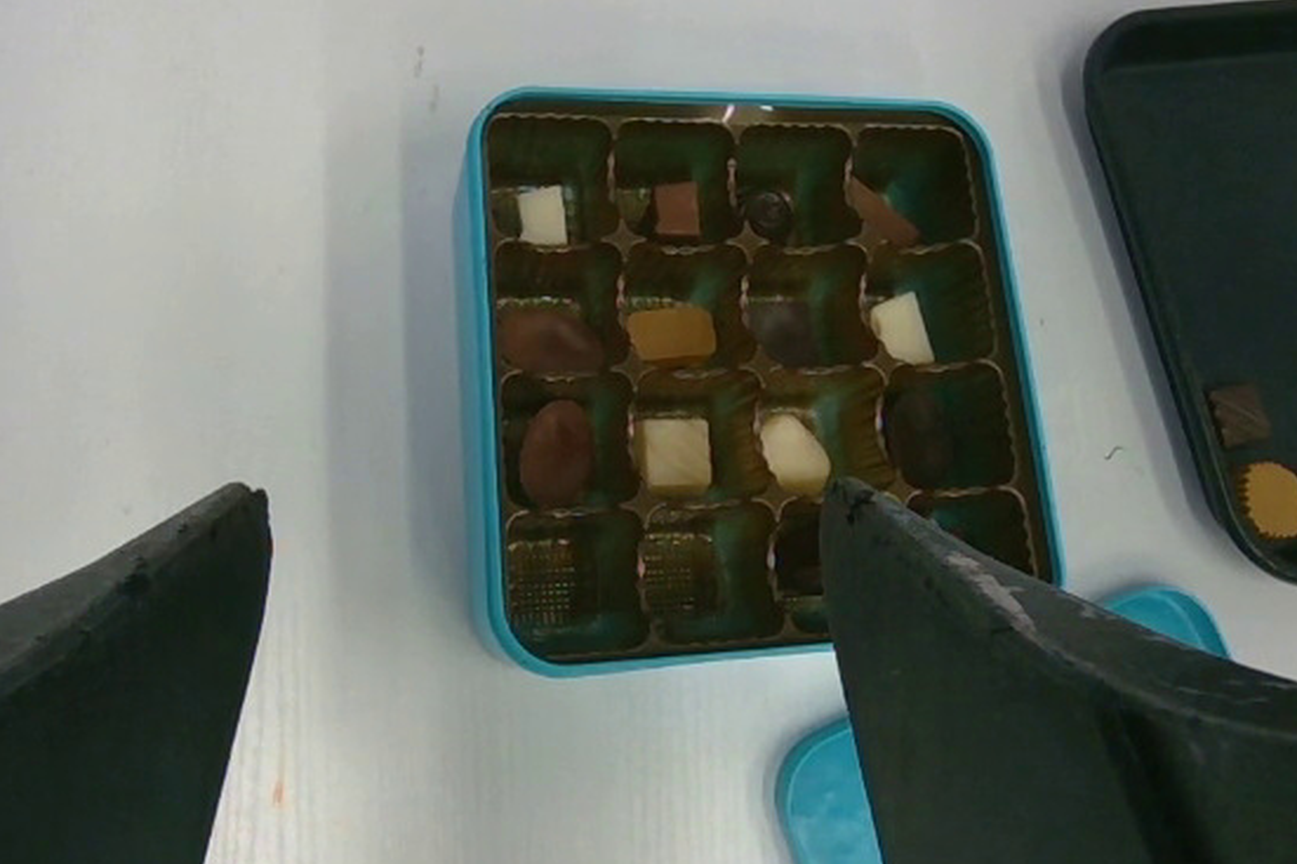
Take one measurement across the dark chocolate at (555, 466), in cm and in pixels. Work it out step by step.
Actual size ≈ 3.5 cm
Endpoints: (555, 401), (555, 507)
Apparent size = 507 - 401 = 106 px
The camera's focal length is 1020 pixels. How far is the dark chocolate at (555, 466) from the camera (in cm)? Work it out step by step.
Depth = focal length · actual size / apparent size = 1020 · 3.5 / 106 = 33.7 cm
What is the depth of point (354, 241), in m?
0.363
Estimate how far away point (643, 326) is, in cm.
35.0
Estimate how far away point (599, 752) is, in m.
0.336
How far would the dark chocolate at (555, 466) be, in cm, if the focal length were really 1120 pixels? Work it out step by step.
Depth = focal length · actual size / apparent size = 1120 · 3.5 / 106 = 37.0 cm
